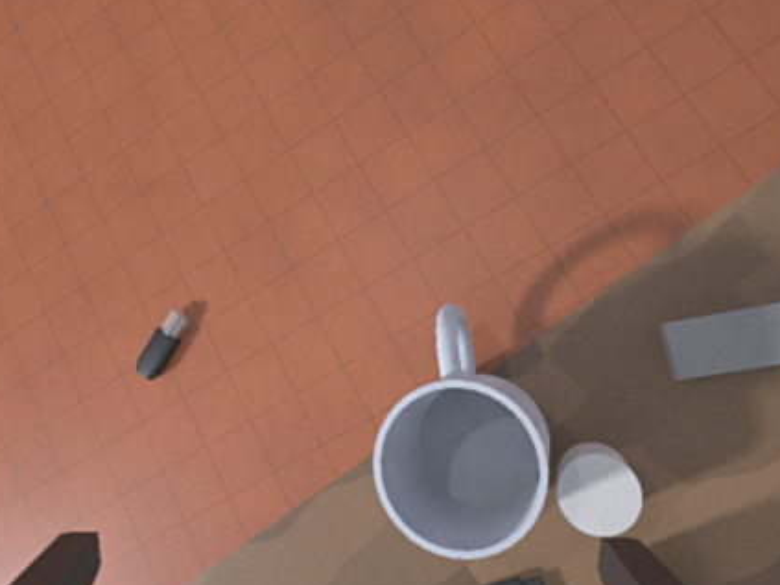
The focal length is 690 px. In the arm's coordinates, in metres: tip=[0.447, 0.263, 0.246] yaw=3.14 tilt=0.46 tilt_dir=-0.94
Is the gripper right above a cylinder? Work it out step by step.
Cylinder: pixel (598, 489)
Spot straight below the gripper: (491, 414)
Gap right in the picture ≈ 0.051 m
Gap up in the picture ≈ -0.030 m
Picture right, in the arm's axes = (cos(yaw), sin(yaw)) = (cos(3.14), sin(3.14)) = (-1.000, 0.002)
Picture up, in the arm's axes = (-sin(yaw), cos(yaw)) = (-0.002, -1.000)
Move = gap right * picture right + gap up * picture up = 0.051 * (-1.000, 0.002) + (-0.030) * (-0.002, -1.000) = (-0.051, 0.030) m
Goal = tip + move = (0.447, 0.263) + (-0.051, 0.030) = (0.396, 0.293) m
Distance to move = sqrt((-0.051)^2 + 0.030^2) = 0.059 m
Lined up (within 0.02 m)? 0.059 >= 0.02, so no
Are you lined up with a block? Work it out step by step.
Block: pixel (764, 336)
Spot straight below the gripper: (491, 414)
Gap right in the picture ≈ 0.131 m
Gap up in the picture ≈ 0.041 m
Picture right, in the arm's axes = (cos(yaw), sin(yaw)) = (cos(3.14), sin(3.14)) = (-1.000, 0.002)
Picture up, in the arm's axes = (-sin(yaw), cos(yaw)) = (-0.002, -1.000)
Move = gap right * picture right + gap up * picture up = 0.131 * (-1.000, 0.002) + 0.041 * (-0.002, -1.000) = (-0.131, -0.041) m
Goal = tip + move = (0.447, 0.263) + (-0.131, -0.041) = (0.316, 0.222) m
Distance to move = sqrt((-0.131)^2 + (-0.041)^2) = 0.137 m
Lined up (within 0.02 m)? 0.137 >= 0.02, so no
